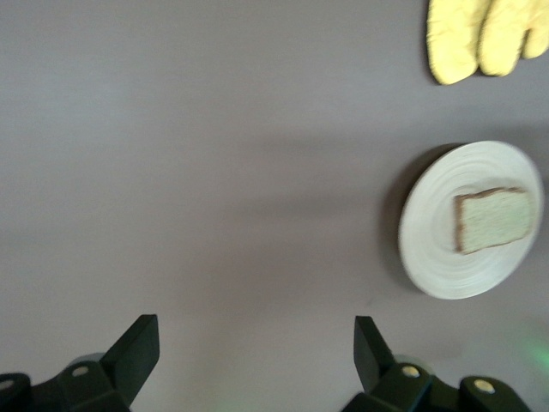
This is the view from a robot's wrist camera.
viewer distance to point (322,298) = 24.1 in
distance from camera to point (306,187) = 21.7 in
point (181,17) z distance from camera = 17.6 in
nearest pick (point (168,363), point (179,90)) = point (179,90)
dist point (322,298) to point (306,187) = 8.3 in
